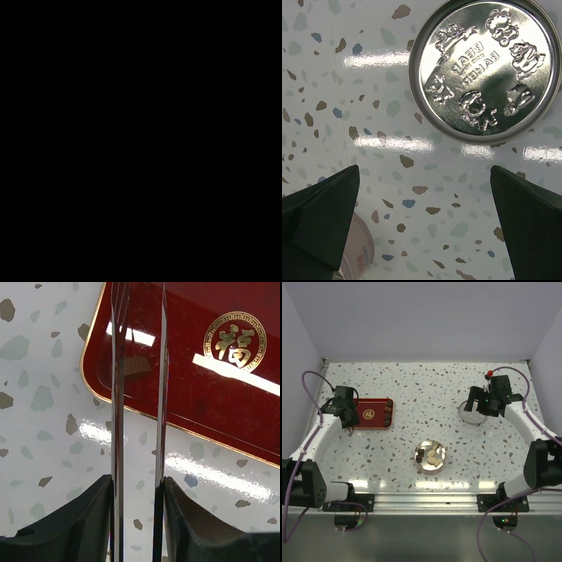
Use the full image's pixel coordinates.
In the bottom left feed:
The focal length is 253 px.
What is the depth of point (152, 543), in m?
0.272
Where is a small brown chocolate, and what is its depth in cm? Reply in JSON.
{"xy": [134, 367], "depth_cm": 20.8}
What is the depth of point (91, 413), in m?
0.244
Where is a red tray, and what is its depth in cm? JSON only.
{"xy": [199, 404], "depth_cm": 23.5}
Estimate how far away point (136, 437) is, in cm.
24.7
